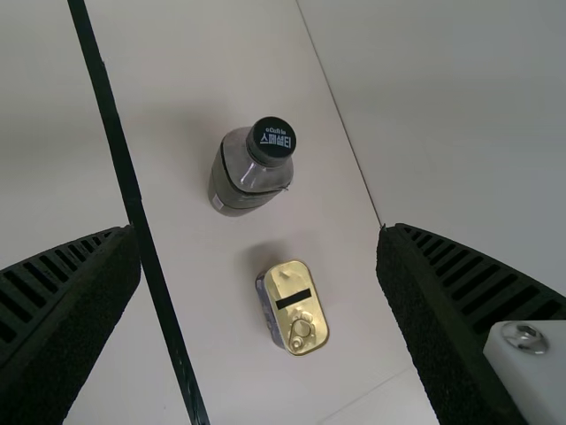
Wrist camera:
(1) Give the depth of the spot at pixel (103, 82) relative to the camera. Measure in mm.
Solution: 414 mm
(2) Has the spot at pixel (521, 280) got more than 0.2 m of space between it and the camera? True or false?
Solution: false
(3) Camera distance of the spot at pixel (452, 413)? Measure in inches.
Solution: 2.6 in
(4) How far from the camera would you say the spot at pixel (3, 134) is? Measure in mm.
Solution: 364 mm
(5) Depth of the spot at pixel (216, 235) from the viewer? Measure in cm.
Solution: 41.7 cm
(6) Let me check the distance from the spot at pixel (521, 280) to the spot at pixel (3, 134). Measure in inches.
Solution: 18.2 in
